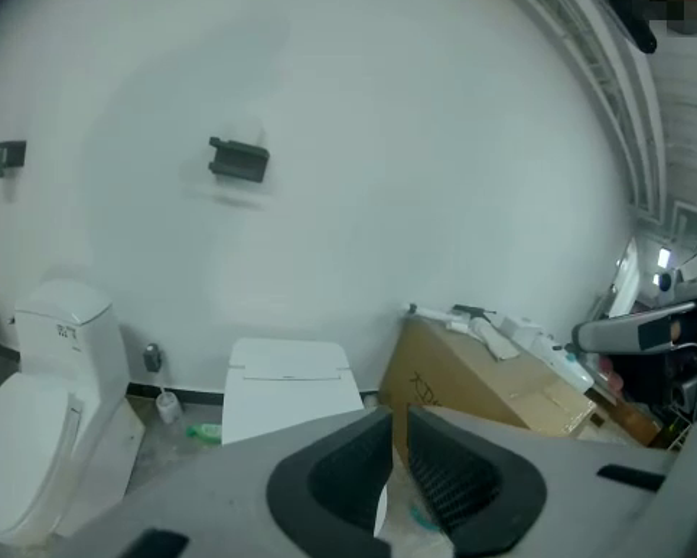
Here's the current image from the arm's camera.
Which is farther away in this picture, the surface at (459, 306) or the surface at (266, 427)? It's the surface at (459, 306).
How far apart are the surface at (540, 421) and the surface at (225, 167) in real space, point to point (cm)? Roughly 120.3 centimeters in a straight line.
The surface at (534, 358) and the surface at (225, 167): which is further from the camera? It would be the surface at (534, 358).
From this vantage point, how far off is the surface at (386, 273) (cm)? Estimated at 94.2 centimeters.
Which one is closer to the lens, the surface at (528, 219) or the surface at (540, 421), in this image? The surface at (540, 421) is nearer the lens.
